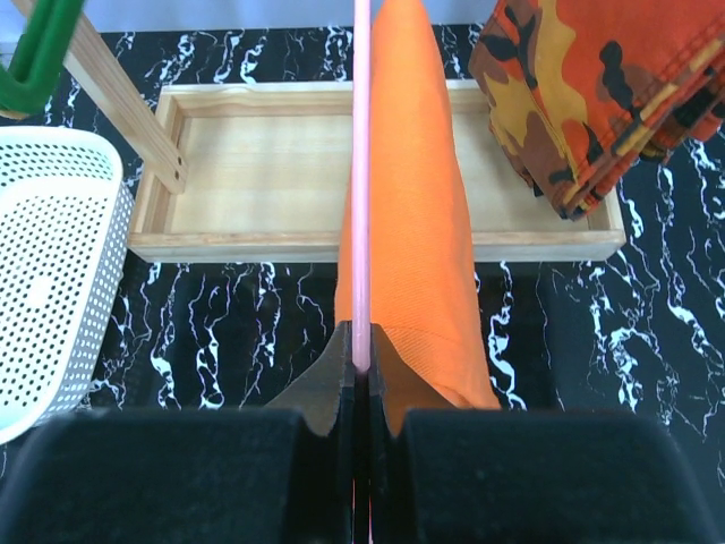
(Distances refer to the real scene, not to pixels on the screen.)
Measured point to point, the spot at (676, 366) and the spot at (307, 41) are 664 mm apart.
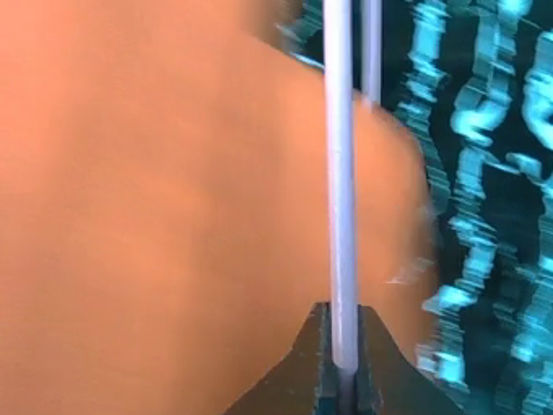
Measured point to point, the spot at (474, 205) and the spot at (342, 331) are 251 mm apart.
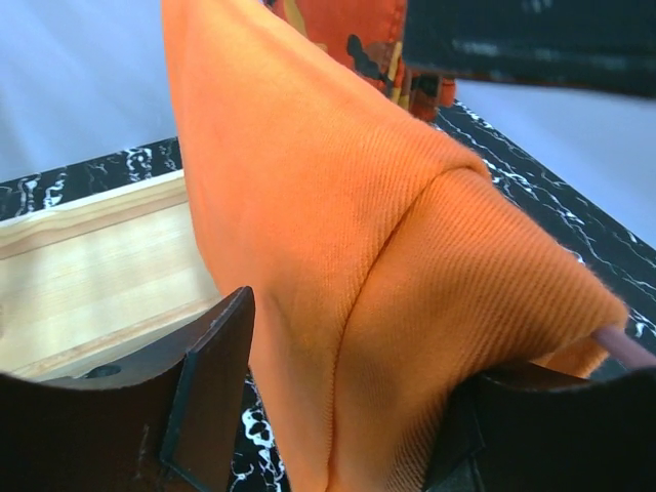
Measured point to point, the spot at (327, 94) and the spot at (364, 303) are 68 mm apart.
